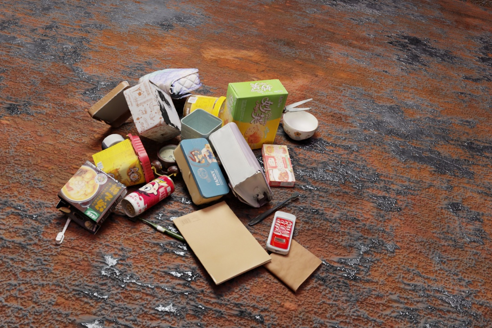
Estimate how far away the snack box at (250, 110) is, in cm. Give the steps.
Edge pixels: (254, 80), (254, 149)
True size ≈ 19.7 cm
Size in pixels = 149 − 80 = 69 px
Focal length ≈ 420 px
Distance = focal length × true size ÷ size in pixels = 420 × 19.7 ÷ 69 = 119.9 cm
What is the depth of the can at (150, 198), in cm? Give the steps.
Edge pixels: (123, 211), (172, 180)
True size ≈ 14.1 cm
Size in pixels = √((172 − 123)² + (211 − 180)²) = 58 px
Distance = focal length × true size ÷ size in pixels = 420 × 14.1 ÷ 58 = 102.1 cm
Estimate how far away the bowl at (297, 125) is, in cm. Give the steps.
Edge pixels: (282, 125), (318, 125)
True size ≈ 11.2 cm
Size in pixels = 318 − 282 = 36 px
Distance = focal length × true size ÷ size in pixels = 420 × 11.2 ÷ 36 = 130.7 cm
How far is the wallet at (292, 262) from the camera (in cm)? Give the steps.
Edge pixels: (271, 253), (305, 280)
True size ≈ 10.2 cm
Size in pixels = √((305 − 271)² + (280 − 253)²) = 43 px
Distance = focal length × true size ÷ size in pixels = 420 × 10.2 ÷ 43 = 99.6 cm
